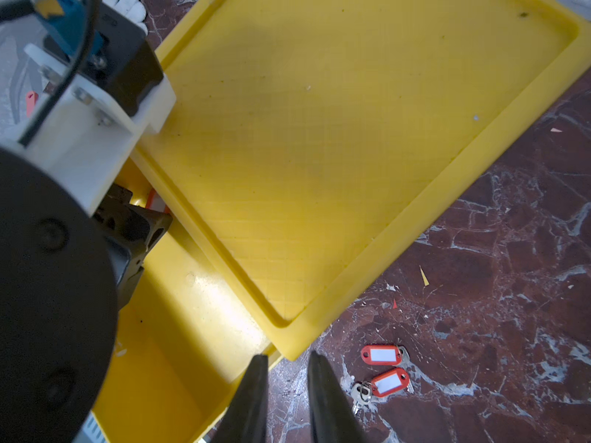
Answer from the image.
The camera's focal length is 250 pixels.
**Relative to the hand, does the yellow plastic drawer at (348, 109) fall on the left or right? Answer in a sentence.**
The yellow plastic drawer at (348, 109) lies to the gripper's right.

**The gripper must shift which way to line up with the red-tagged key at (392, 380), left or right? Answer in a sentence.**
With the gripper as reference, the red-tagged key at (392, 380) sits to the right.

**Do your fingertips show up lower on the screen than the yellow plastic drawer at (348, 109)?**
Yes.

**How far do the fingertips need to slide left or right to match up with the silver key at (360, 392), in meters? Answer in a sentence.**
The horizontal offset in the image from the tool tip to the silver key at (360, 392) is 0.094 m right.

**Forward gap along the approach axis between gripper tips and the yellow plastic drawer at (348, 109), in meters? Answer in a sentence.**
The forward offset of the yellow plastic drawer at (348, 109) from the gripper's fingertips along the approach axis is 0.082 m.

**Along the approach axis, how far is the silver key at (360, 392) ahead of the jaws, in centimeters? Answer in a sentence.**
Projected onto the approach axis, the distance from the fingertips to the silver key at (360, 392) comes to 13.4 cm.

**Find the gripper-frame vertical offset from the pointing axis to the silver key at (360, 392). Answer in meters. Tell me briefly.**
You'd move 0.239 m down.

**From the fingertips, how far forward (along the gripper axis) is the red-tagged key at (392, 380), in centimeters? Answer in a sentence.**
Looking down the gripper's axis, the fingertips are behind the red-tagged key at (392, 380) by 13.6 cm.

